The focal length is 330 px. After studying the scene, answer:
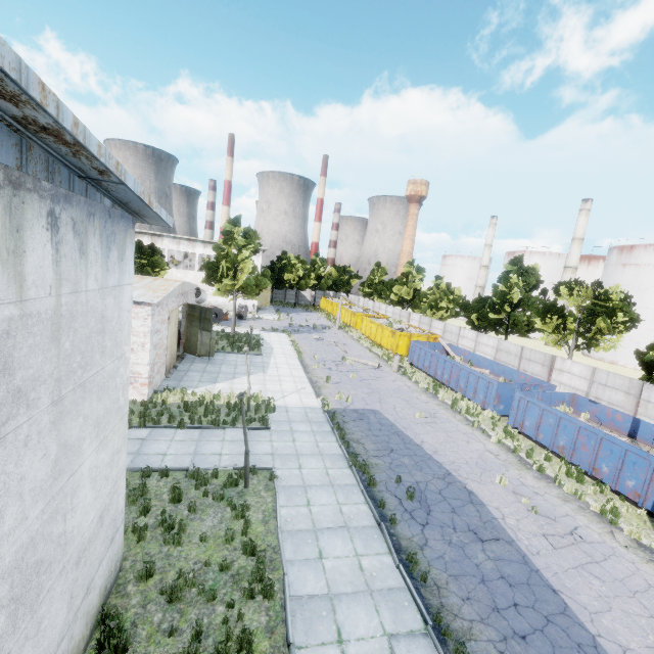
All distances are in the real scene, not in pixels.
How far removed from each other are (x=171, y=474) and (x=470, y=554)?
32.1 ft

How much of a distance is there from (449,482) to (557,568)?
13.2 ft

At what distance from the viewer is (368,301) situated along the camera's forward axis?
62906 millimetres

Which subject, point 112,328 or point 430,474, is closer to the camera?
point 112,328

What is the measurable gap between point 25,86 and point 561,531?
1555cm

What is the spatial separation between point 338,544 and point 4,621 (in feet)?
24.2

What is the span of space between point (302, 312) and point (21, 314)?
57.4 m

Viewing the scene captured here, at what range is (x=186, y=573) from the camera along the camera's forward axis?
7.78 meters

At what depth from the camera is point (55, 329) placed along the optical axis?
4129 mm

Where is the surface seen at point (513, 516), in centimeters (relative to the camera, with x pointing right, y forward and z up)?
(649, 1138, -660)

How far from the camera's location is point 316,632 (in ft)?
22.6

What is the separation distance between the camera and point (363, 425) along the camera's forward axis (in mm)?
16922

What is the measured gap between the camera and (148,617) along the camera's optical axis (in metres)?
6.74

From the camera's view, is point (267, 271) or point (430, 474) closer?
point (430, 474)

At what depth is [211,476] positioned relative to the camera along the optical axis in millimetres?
11156

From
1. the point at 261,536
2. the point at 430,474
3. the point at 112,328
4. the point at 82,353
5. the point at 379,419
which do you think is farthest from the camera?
the point at 379,419

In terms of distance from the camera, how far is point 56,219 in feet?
12.9

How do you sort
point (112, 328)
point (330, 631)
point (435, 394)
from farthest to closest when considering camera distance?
point (435, 394), point (330, 631), point (112, 328)

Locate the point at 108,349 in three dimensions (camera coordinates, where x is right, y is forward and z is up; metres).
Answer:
(-3.87, 5.80, -0.41)

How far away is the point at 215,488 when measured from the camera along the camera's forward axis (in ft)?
35.4

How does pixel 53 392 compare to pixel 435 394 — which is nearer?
pixel 53 392

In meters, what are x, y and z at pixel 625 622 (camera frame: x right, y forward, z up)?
(7.32, 8.01, -7.24)

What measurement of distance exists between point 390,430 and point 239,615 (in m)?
11.1
